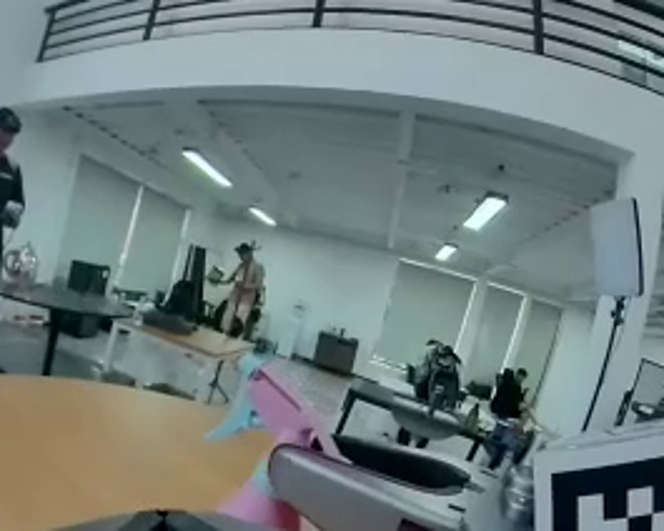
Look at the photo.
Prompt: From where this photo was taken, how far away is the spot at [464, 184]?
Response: I'd say 335 centimetres.

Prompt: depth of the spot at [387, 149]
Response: Estimated at 309 centimetres.

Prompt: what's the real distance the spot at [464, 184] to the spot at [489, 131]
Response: I get 90 centimetres.

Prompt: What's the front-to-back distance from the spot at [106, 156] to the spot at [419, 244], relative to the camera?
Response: 159 centimetres, approximately.

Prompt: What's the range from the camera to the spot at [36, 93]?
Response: Somewhere near 241 centimetres.

